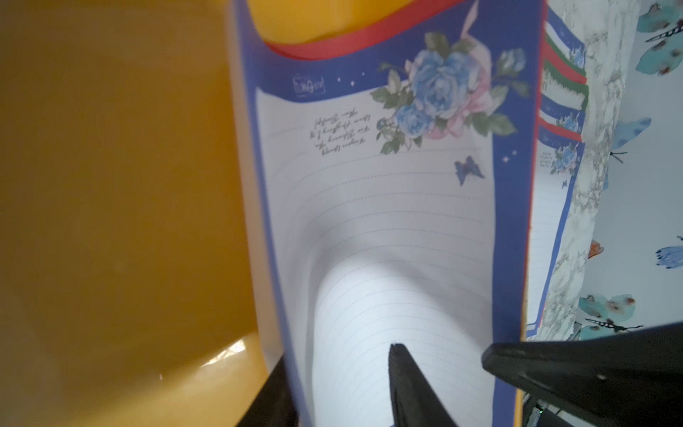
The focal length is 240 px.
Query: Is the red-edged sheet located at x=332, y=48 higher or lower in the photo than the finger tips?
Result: higher
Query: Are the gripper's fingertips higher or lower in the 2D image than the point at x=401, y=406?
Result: higher
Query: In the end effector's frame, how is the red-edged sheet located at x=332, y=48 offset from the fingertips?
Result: left 5 millimeters; up 102 millimeters; forward 61 millimeters
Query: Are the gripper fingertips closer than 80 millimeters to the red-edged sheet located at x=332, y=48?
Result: no
